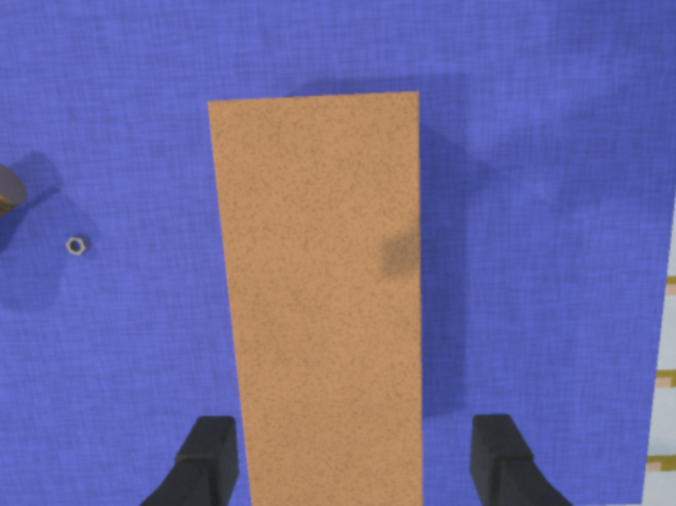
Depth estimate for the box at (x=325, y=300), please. About 0.198m
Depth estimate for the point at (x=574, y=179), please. About 0.261m
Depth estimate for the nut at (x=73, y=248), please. About 0.279m
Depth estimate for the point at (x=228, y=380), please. About 0.296m
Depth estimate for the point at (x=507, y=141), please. About 0.258m
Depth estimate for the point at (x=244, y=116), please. About 0.184m
